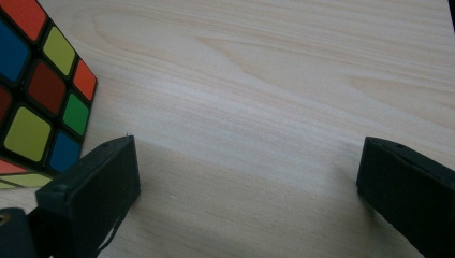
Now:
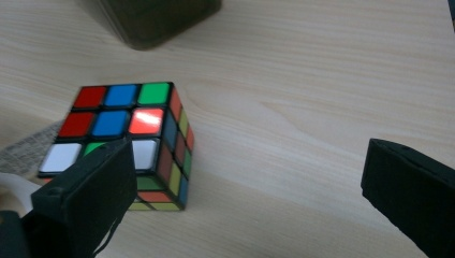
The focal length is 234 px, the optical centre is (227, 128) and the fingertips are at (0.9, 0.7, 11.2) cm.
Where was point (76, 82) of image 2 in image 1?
out of view
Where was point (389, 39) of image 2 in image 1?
out of view
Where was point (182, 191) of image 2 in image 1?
[60, 156]
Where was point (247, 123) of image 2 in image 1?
[175, 63]
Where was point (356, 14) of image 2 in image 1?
out of view
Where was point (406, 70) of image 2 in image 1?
[384, 1]
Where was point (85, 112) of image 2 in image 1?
out of view
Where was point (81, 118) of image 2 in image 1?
out of view
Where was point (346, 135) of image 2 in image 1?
[306, 79]
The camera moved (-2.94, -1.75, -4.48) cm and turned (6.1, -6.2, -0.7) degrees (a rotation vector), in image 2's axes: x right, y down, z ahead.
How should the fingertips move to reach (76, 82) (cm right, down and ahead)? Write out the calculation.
Same point in image 1: out of view, so can't triangulate
Depth ≈ 22.3 cm
Right of the camera ≈ -14.5 cm
Down from the camera ≈ -4.5 cm
From the fingertips = (right, down, depth) - fingertips = (-14.5, -4.5, 22.3) - (0.9, 0.7, 11.2) = (-15.4, -5.2, 11.1) cm
Is that point where the fingertips would close? no
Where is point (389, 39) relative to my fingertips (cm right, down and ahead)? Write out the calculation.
Same point in image 1: out of view, so can't triangulate
Depth ≈ 21.4 cm
Right of the camera ≈ 15.0 cm
Down from the camera ≈ -8.3 cm
From the fingertips = (right, down, depth) - fingertips = (15.0, -8.3, 21.4) - (0.9, 0.7, 11.2) = (14.1, -9.0, 10.2) cm
Is that point where the fingertips would close? no
